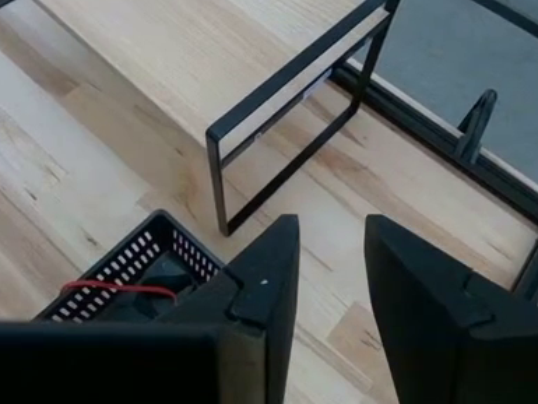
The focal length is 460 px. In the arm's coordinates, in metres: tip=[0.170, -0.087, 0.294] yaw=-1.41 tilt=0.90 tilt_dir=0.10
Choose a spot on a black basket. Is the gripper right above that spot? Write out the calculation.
Black basket: pixel (160, 236)
Spot straight below the gripper: (275, 369)
Error right in the image: about -0.103 m
Error up in the image: about 0.099 m
Image right, in the arm's axes = (cos(yaw), sin(yaw)) = (cos(-1.41), sin(-1.41)) = (0.160, -0.987)
Image up, in the arm's axes = (-sin(yaw), cos(yaw)) = (0.987, 0.160)
Move = error right * image right + error up * image up = -0.103 * (0.160, -0.987) + 0.099 * (0.987, 0.160) = (0.081, 0.118) m
Goal = tip + move = (0.170, -0.087) + (0.081, 0.118) = (0.251, 0.031) m
Distance to move = sqrt(0.081^2 + 0.118^2) = 0.143 m
Lined up (within 0.02 m)? 0.143 >= 0.02, so no
